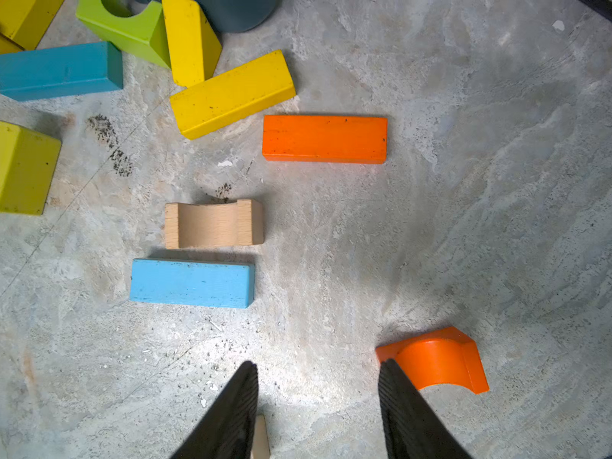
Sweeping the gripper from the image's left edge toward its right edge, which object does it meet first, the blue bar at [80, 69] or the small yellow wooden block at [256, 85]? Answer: The blue bar.
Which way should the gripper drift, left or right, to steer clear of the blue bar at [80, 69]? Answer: Right.
